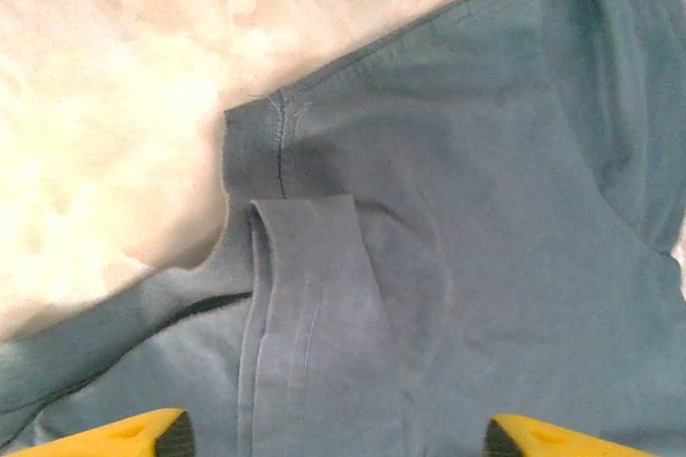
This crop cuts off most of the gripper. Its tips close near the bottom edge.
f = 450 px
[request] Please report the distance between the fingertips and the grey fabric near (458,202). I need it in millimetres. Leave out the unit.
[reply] 177
